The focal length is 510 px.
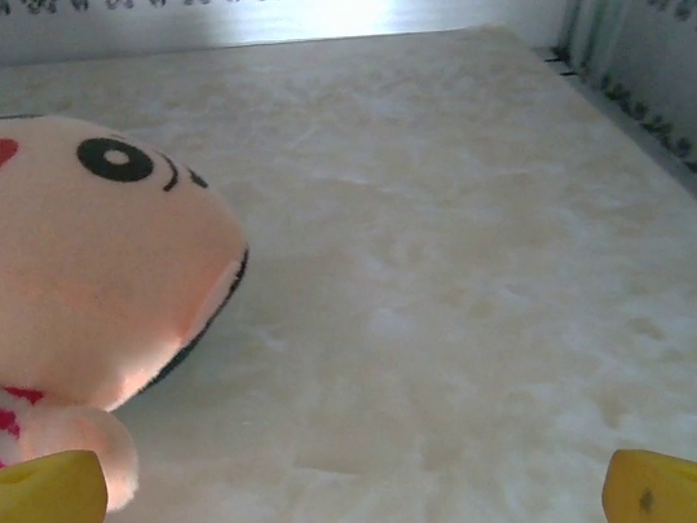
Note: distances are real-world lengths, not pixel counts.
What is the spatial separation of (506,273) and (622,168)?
125 millimetres

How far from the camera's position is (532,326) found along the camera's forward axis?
0.706 ft

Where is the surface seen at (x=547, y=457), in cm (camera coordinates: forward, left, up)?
(17.3, -7.0, -6.9)

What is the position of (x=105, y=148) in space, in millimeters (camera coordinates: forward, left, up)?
(160, 76, 35)

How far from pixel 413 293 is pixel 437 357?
1.44 inches

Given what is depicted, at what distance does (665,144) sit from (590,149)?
5.31 inches

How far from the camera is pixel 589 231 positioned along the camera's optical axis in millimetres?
261

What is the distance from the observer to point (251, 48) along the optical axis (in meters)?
0.434

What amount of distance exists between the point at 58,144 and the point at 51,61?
0.348 metres

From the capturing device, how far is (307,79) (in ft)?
1.281

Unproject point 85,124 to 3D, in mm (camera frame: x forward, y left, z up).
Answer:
(169, 87, 45)

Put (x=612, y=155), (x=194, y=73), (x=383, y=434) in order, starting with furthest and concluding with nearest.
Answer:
(x=194, y=73)
(x=612, y=155)
(x=383, y=434)

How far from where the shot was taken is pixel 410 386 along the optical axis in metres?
0.195

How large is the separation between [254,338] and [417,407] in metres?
0.073

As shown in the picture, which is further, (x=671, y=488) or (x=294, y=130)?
(x=294, y=130)

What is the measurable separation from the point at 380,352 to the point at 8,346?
0.128 meters

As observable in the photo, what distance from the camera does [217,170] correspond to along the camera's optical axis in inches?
11.94

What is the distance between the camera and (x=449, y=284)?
234 millimetres

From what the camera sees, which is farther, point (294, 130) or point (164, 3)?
point (164, 3)

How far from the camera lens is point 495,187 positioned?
0.948ft

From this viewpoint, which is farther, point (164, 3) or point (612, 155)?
point (164, 3)

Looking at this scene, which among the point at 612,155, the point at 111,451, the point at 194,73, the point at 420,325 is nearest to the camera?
the point at 111,451

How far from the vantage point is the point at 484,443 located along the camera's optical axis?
0.177 m
